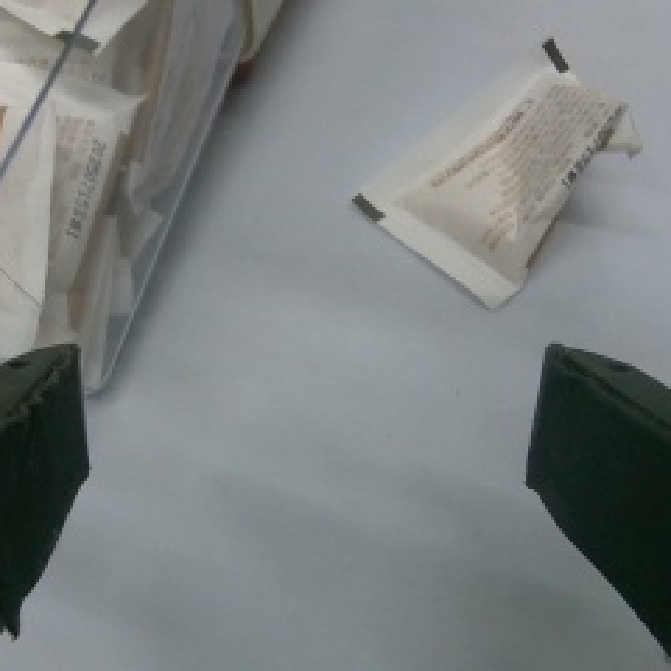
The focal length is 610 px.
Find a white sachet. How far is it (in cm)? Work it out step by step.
Position in the image: (468, 199)
Endpoints: (426, 257), (577, 80)
Apparent size = sqrt((577 - 426)**2 + (257 - 80)**2) = 233 px
Real size ~ 5.6 cm
Depth = focal length * real size / apparent size = 610 * 5.6 / 233 = 14.7 cm
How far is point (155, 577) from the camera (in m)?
0.117
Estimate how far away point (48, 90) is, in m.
0.123
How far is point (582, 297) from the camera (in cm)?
14.1
